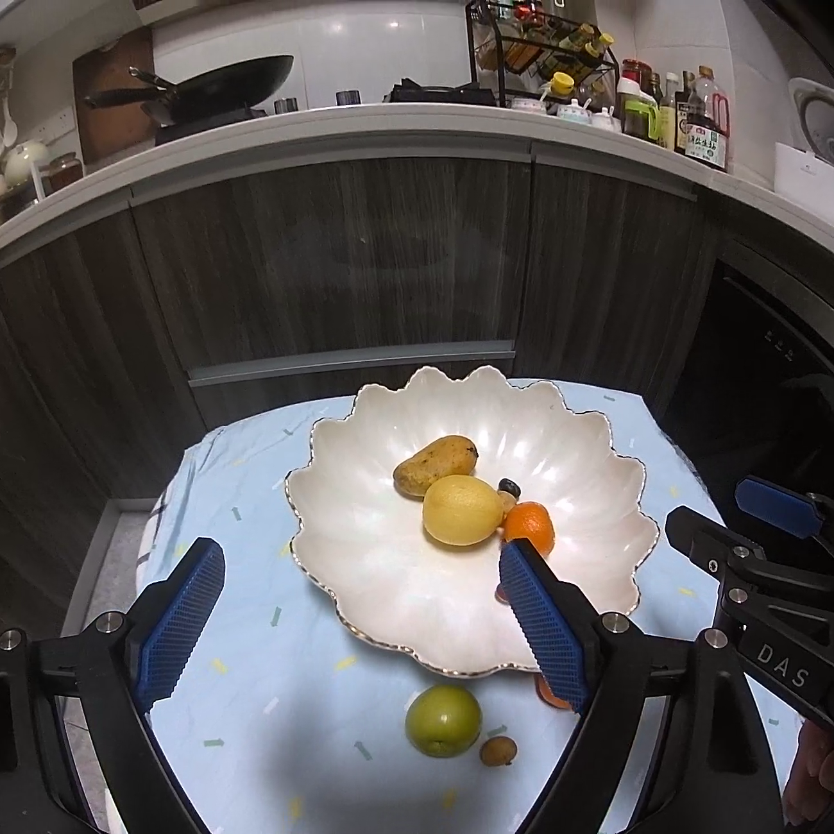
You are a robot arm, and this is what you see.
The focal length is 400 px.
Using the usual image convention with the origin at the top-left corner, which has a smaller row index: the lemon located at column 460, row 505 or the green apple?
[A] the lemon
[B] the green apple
A

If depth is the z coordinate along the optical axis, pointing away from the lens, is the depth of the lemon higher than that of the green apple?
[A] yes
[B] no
A

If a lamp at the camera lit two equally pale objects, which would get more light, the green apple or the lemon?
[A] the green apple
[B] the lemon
A

